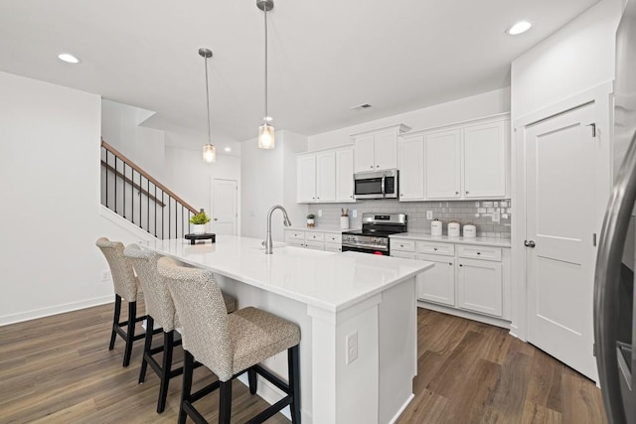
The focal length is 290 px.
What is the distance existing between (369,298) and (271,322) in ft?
1.92

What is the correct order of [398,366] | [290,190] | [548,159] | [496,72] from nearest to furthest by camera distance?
[398,366], [548,159], [496,72], [290,190]

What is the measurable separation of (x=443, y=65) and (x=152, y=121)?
14.7 feet

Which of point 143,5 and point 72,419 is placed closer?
point 72,419

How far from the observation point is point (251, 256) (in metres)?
2.13

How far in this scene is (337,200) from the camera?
4848 millimetres

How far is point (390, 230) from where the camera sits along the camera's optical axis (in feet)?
14.2

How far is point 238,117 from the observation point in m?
4.51

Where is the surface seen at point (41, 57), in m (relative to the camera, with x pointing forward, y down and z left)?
(2.77, -1.50, 2.68)

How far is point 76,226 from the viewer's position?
139 inches

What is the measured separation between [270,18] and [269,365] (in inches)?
98.9

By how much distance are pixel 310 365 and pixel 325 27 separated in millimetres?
2449

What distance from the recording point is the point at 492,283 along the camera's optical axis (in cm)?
300

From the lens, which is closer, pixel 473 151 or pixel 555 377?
pixel 555 377

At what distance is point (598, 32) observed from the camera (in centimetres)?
204

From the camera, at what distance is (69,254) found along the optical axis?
348 cm

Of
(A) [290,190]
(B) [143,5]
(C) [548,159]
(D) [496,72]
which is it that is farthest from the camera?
(A) [290,190]

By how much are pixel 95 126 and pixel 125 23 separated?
2005 mm

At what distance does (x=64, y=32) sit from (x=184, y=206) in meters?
3.09

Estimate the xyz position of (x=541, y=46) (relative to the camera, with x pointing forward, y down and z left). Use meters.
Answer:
(2.49, -1.44, -1.94)

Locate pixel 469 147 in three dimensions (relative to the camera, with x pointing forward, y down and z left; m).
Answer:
(3.38, -0.76, -1.79)

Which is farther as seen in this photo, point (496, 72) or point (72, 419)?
point (496, 72)

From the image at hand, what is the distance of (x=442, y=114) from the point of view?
3.93 meters
